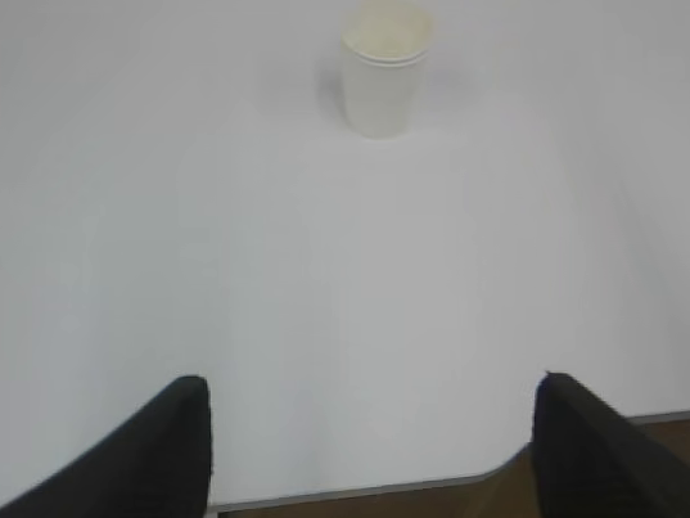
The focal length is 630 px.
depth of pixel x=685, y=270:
45 centimetres.
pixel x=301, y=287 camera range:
43 centimetres.
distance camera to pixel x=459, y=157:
50 centimetres.
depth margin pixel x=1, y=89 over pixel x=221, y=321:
11 centimetres.
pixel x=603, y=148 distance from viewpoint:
51 centimetres.
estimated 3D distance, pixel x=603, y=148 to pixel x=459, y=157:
12 centimetres.
